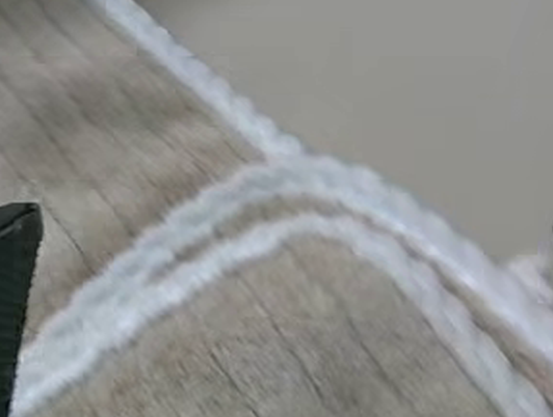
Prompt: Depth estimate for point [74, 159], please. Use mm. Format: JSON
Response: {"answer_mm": 201}

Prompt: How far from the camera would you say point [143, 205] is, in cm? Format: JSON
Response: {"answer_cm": 19.1}

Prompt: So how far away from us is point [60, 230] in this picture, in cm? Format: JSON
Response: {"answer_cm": 18.7}

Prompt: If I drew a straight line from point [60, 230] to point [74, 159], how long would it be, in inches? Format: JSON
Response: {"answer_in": 0.9}

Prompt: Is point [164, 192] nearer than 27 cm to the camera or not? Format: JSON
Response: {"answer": true}

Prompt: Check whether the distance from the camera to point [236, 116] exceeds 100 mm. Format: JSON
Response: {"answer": true}

